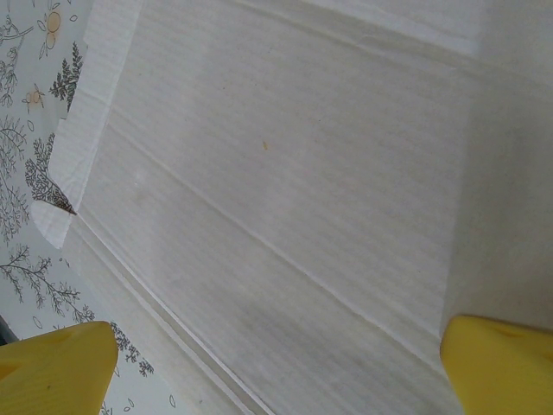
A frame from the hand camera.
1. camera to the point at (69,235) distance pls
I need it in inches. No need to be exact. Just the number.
7
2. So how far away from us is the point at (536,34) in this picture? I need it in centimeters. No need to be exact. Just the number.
8
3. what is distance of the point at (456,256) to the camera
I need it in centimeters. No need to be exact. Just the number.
9
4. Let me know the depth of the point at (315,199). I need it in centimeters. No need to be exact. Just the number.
11
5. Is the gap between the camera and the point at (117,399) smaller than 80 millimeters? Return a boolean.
False
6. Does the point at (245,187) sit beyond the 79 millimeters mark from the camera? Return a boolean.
True
